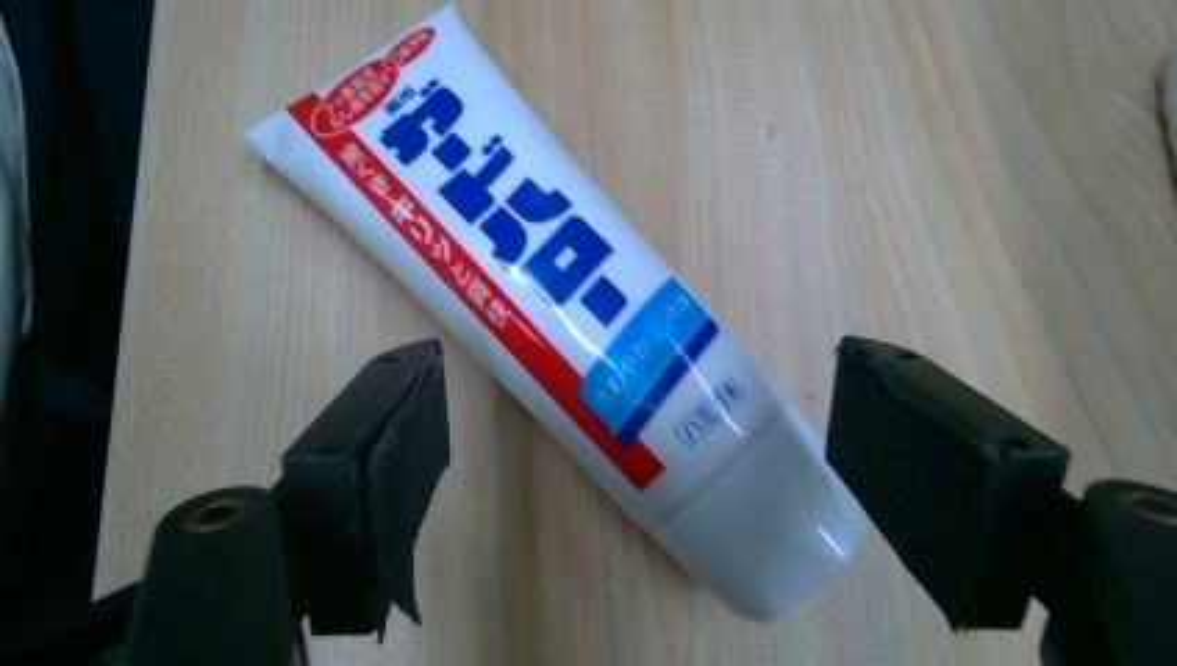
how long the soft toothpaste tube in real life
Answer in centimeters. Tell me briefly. A ruler laid along the soft toothpaste tube would read about 14.4 cm.
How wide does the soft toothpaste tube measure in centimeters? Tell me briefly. The breadth of the soft toothpaste tube is about 3.9 cm.
